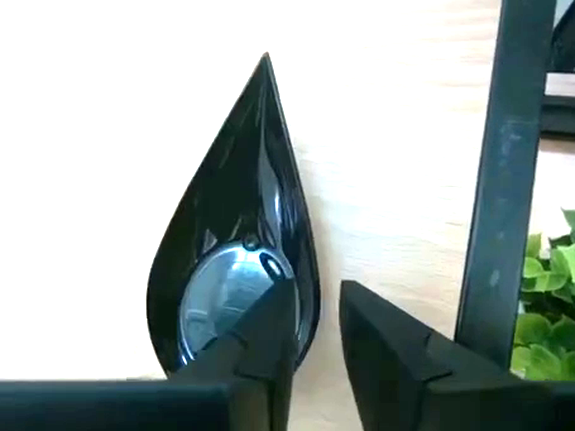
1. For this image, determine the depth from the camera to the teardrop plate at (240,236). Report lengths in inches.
roughly 4.4 in
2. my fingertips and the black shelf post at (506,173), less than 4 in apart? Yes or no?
yes
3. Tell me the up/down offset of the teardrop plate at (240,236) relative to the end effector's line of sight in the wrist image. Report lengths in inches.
up: 0.5 in
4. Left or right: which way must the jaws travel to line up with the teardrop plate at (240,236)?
left
